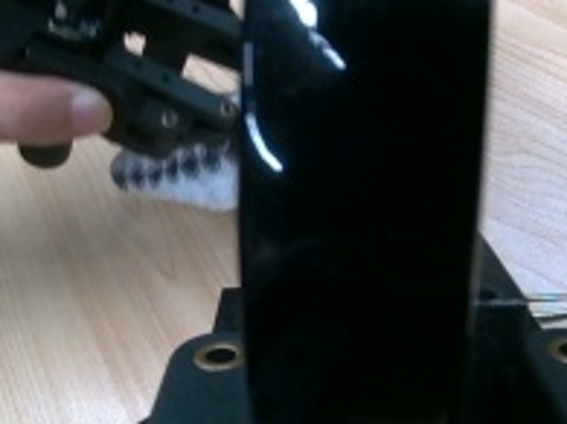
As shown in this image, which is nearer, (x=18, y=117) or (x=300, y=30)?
(x=300, y=30)

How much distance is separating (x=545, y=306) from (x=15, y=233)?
262mm

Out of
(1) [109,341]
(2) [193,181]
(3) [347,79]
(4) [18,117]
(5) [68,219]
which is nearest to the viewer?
(3) [347,79]

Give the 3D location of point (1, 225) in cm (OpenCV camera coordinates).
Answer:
(-15.2, 0.7, 34.6)

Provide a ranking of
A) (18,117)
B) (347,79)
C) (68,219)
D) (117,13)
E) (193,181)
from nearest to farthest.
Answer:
1. (347,79)
2. (18,117)
3. (117,13)
4. (193,181)
5. (68,219)

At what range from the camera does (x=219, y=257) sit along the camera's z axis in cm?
28.8

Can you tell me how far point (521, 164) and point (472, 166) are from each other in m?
0.25

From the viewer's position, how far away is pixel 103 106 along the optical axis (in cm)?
20.7

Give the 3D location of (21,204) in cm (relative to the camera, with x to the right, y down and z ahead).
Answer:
(-14.3, -0.4, 35.1)

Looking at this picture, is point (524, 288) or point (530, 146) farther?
point (530, 146)

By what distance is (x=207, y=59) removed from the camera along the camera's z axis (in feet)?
0.83

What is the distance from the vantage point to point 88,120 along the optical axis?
0.21m

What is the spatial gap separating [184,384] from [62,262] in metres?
0.26

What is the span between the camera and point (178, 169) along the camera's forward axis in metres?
0.25

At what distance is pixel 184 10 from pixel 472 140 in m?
0.21

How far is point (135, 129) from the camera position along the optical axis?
0.713 ft

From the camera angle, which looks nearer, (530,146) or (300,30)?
(300,30)

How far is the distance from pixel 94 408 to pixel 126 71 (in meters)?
0.14

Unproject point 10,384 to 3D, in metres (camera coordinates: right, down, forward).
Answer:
(-0.118, 0.075, 0.278)

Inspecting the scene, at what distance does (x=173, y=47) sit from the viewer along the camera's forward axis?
0.823 feet

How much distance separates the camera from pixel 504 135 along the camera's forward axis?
284 millimetres

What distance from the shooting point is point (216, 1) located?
0.806 feet

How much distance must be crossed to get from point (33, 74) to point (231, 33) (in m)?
0.07
